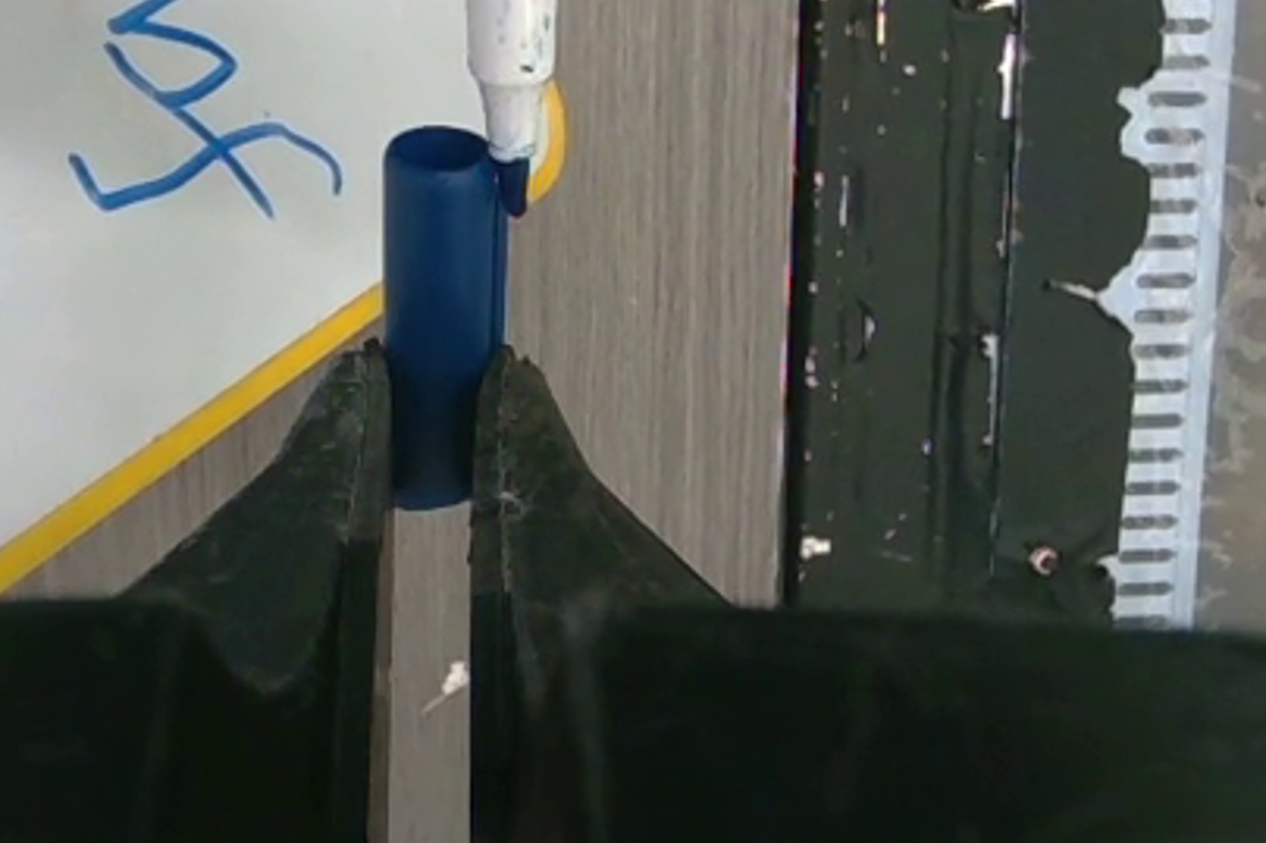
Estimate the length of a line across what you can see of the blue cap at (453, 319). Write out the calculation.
Physical span: about 1.2 cm
Endpoints: (383, 319), (502, 319)
Apparent span = 502 - 383 = 119 px
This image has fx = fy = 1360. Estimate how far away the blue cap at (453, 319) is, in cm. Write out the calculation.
Distance = focal length * physical span / apparent span = 1360 * 1.2 / 119 = 13.7 cm
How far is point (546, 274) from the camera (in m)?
0.404
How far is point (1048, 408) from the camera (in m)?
0.414
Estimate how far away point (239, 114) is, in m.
0.286
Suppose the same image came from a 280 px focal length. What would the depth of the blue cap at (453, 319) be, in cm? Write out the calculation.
Distance = focal length * physical span / apparent span = 280 * 1.2 / 119 = 2.8 cm
